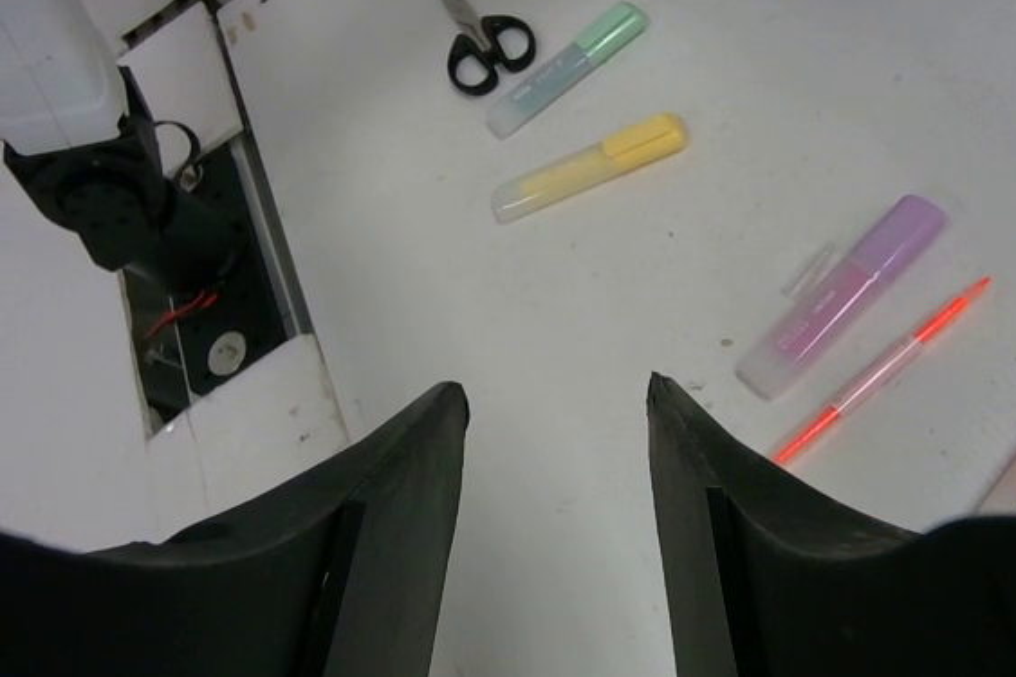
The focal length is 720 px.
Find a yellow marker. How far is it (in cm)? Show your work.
Pixel: (646, 143)
Endpoints: (493, 206), (683, 127)
Span in the image = sqrt((683 - 493)^2 + (206 - 127)^2) = 206 px
Real span ≈ 11.9 cm
Distance from the camera = focal length * real span / span in the image = 720 * 11.9 / 206 = 41.6 cm
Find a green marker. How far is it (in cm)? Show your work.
Pixel: (623, 22)
Endpoints: (490, 129), (638, 11)
Span in the image = sqrt((638 - 490)^2 + (129 - 11)^2) = 189 px
Real span ≈ 11.9 cm
Distance from the camera = focal length * real span / span in the image = 720 * 11.9 / 189 = 45.3 cm
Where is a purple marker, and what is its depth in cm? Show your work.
Pixel: (908, 230)
Endpoints: (749, 387), (932, 204)
Span in the image = sqrt((932 - 749)^2 + (387 - 204)^2) = 259 px
Real span ≈ 12.0 cm
Distance from the camera = focal length * real span / span in the image = 720 * 12.0 / 259 = 33.4 cm
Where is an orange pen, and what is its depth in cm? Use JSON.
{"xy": [899, 356], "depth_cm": 31.8}
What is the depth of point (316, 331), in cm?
44.6
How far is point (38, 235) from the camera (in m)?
0.585
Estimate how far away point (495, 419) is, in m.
0.379
